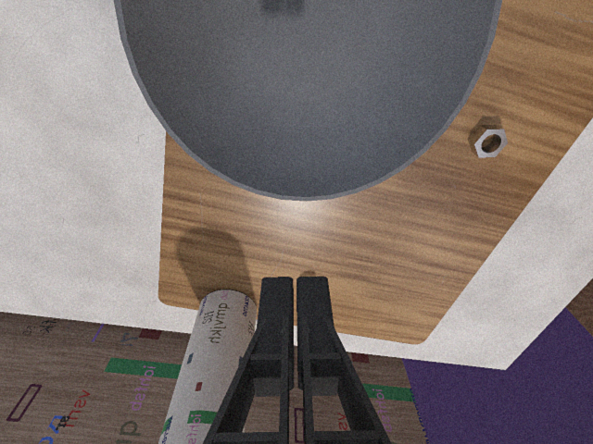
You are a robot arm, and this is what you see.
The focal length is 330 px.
Please estimate how far the nut lies ahead of the gripper tips along its pointing axis. In cm, please.
=> 13.7 centimeters.
Depth to the can, please. In cm, please.
=> 23.0 centimeters.
so is the can left of the tool tip or what
Write 1 for yes and 0 for no.
=> 1
For the nut, what's the left/right correction for the gripper? In cm, please.
=> 13.7 centimeters right.
So is the spot at pixel (192, 416) left of the fingers, or right of them?
=> Left.
whats the distance to the bowl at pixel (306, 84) from the gripper fingers
In cm, please.
=> 14.2 centimeters.
